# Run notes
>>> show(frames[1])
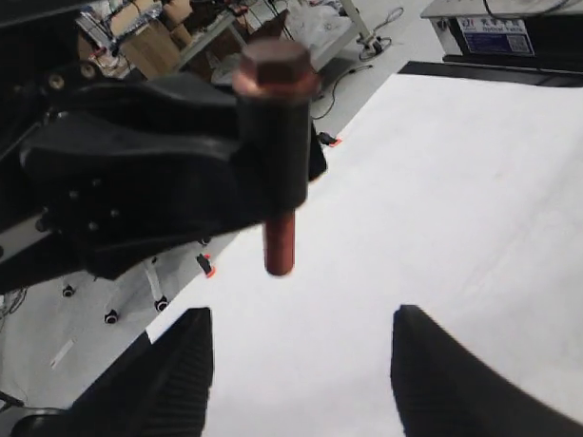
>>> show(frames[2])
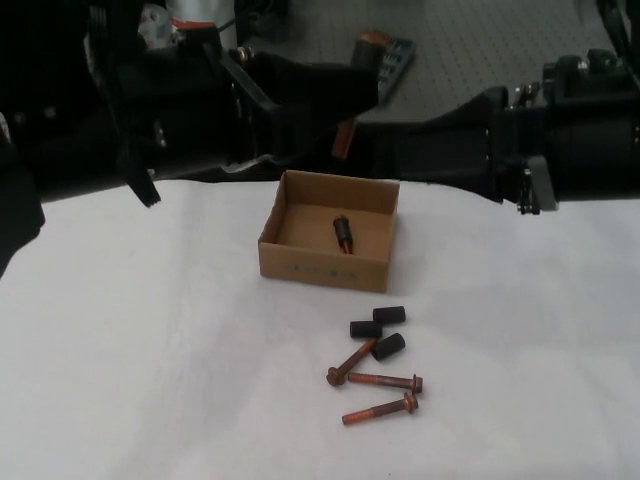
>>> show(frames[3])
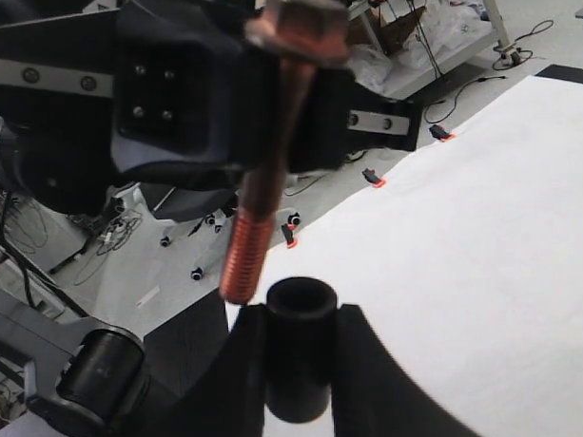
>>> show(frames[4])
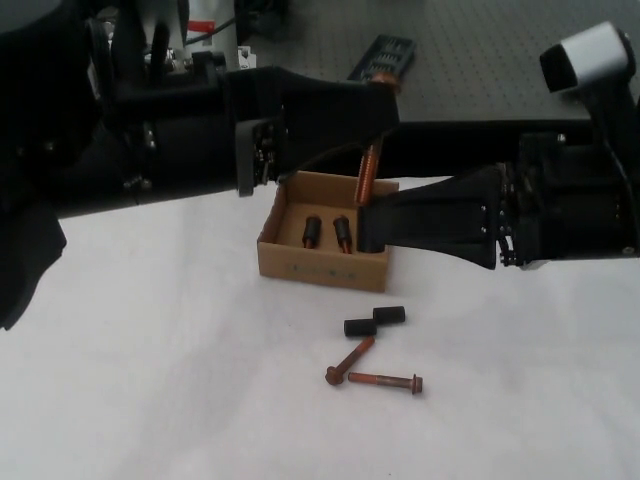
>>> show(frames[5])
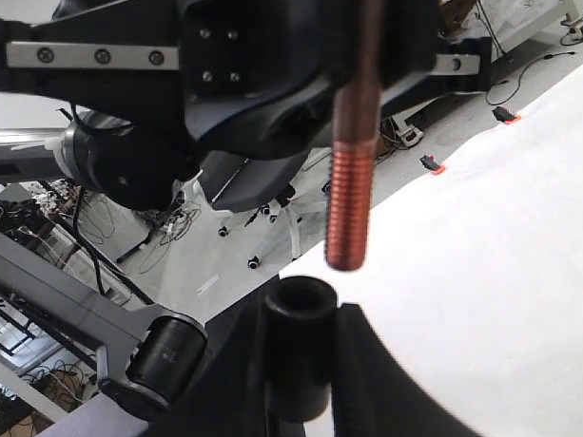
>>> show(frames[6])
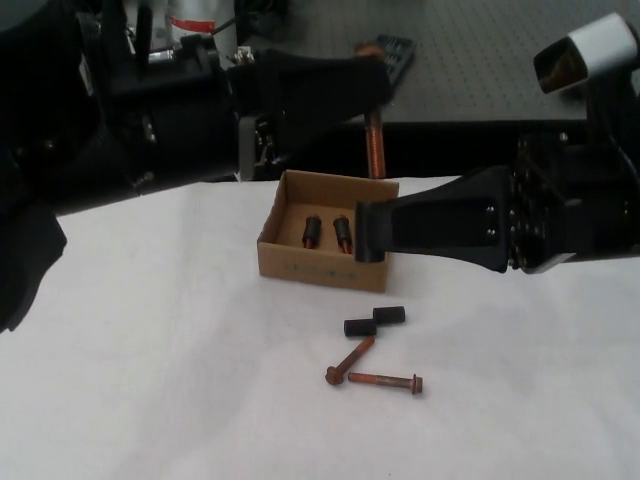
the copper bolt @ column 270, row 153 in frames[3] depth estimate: 102 mm
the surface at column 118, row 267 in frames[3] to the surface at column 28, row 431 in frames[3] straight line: 2832 mm
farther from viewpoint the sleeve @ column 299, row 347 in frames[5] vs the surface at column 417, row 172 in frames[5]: The surface at column 417, row 172 in frames[5]
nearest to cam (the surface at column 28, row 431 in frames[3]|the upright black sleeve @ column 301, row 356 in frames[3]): The upright black sleeve @ column 301, row 356 in frames[3]
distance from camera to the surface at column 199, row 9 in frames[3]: 114 mm
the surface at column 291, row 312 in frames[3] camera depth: 105 mm
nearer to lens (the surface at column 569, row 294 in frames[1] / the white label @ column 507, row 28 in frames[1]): The surface at column 569, row 294 in frames[1]
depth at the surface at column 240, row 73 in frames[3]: 99 mm
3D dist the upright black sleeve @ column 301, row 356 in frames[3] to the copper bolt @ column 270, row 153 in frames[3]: 45 mm
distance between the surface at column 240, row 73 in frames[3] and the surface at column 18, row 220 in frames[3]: 4180 mm
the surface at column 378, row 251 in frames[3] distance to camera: 622 mm
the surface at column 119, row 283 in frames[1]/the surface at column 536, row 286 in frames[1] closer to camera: The surface at column 536, row 286 in frames[1]
